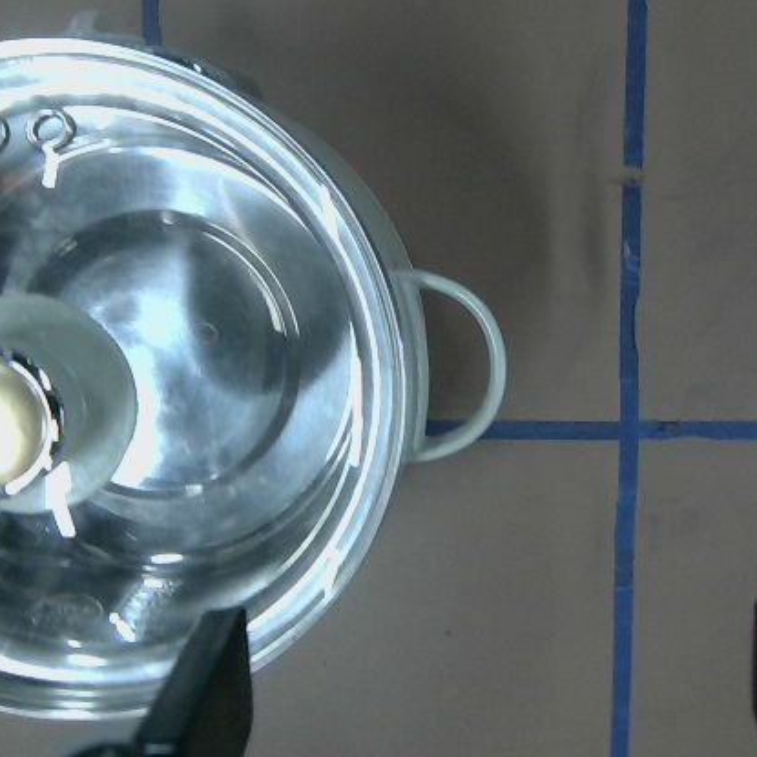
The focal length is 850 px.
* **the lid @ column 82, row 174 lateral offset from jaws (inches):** left: 6.5
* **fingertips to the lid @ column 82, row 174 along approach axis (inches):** 8.7
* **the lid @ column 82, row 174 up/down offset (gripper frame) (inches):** up: 3.8
